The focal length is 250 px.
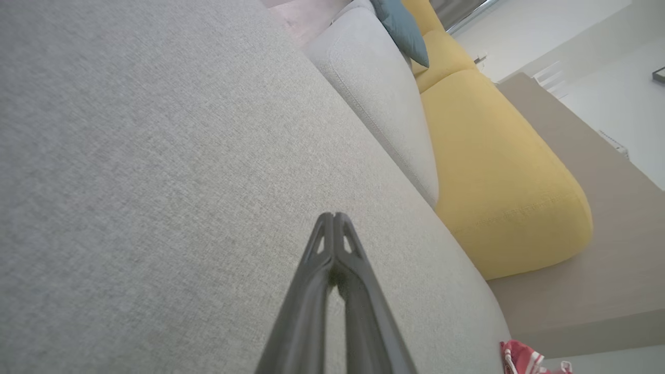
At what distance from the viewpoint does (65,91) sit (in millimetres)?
124

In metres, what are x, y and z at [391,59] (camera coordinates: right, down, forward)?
(0.233, -0.544, 0.990)

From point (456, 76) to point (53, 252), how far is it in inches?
67.35

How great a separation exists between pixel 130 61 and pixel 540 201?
33.15 inches

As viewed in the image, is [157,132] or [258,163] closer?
[157,132]

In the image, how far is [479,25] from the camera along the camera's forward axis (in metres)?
2.488

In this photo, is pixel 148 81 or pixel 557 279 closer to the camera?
pixel 148 81

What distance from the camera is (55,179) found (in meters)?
0.109

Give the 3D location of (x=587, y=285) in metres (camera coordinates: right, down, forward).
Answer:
(0.722, 0.250, 0.684)

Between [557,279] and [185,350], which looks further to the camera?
[557,279]

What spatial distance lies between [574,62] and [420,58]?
3.096 ft

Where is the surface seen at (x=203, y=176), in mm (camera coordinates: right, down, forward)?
(-83, -14, 163)

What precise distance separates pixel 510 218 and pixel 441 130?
56.4cm

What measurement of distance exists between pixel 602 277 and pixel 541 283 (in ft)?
0.490

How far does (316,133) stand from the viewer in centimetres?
28.1

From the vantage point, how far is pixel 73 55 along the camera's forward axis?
0.133m

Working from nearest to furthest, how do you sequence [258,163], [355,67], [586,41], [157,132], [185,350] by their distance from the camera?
[185,350] < [157,132] < [258,163] < [355,67] < [586,41]

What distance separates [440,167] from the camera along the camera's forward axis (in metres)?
0.954

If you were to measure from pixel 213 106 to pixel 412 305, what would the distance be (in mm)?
278

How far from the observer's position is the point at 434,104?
134.2 cm

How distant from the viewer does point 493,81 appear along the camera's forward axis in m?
1.690

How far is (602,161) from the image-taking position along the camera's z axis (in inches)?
34.73

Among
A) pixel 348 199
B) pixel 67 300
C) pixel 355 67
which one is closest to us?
pixel 67 300
